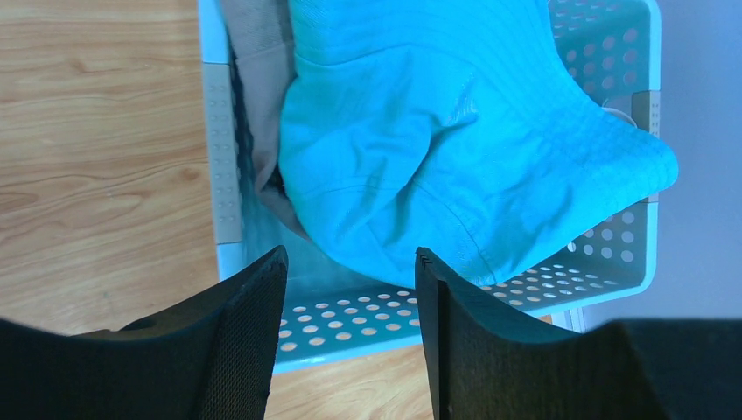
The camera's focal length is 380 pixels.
the light blue basket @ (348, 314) offset left or right of the fingertips (cm; use signs: + is right) = -0.6
the light blue basket forward offset from the fingertips along the tool axis (cm) = 1.8
